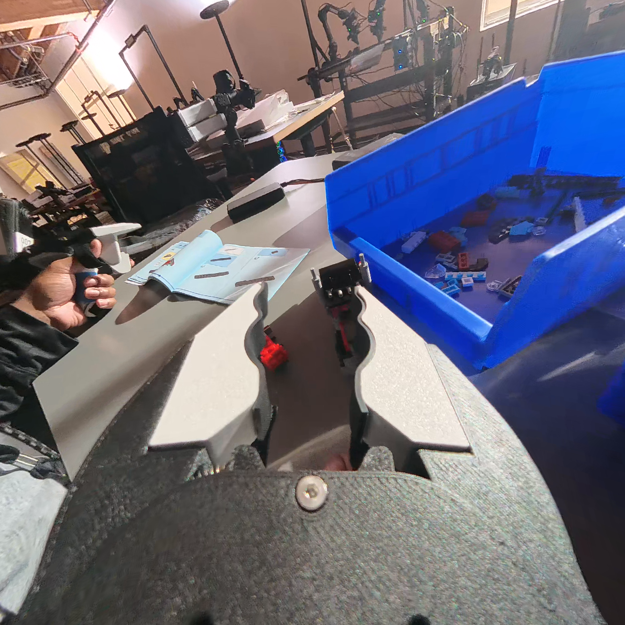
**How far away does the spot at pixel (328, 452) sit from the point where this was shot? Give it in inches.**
around 7.0 inches

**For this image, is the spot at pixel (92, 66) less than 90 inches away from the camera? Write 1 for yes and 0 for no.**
0

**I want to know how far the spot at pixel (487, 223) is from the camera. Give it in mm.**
around 290 millimetres

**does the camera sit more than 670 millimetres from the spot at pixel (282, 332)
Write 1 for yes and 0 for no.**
0

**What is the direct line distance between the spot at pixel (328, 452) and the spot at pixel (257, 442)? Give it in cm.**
around 5.7 centimetres

